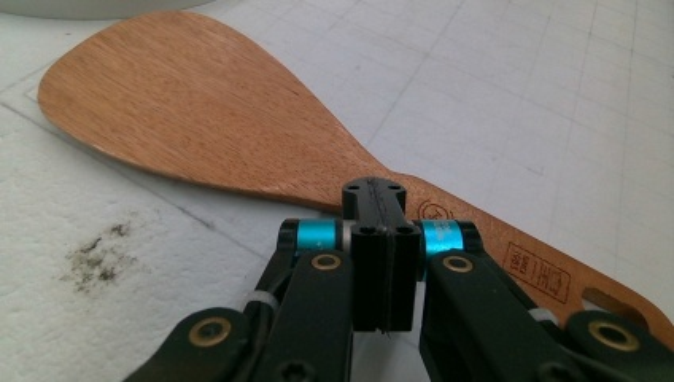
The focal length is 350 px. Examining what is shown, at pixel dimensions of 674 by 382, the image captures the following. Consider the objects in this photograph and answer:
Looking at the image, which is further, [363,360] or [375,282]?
[363,360]

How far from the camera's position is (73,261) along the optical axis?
3.87 inches

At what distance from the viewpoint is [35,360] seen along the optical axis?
0.280 ft

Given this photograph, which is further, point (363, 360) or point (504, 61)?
point (504, 61)

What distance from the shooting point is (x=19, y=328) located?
0.088m

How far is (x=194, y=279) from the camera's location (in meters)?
0.100

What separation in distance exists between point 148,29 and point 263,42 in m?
0.047

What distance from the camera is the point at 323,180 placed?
0.341 ft

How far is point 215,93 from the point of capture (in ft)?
0.393

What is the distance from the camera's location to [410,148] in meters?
0.135

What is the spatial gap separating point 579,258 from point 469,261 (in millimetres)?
78

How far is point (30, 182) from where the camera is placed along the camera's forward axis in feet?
0.359

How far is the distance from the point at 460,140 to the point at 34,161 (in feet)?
0.502

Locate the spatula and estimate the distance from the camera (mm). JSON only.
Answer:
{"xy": [207, 112], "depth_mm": 114}

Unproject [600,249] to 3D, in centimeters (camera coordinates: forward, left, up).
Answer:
(12.1, -9.3, -2.1)

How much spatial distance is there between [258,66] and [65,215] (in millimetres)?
81

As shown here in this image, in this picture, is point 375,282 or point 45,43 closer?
point 375,282

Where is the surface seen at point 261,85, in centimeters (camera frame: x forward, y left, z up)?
(12.6, 2.8, 3.9)
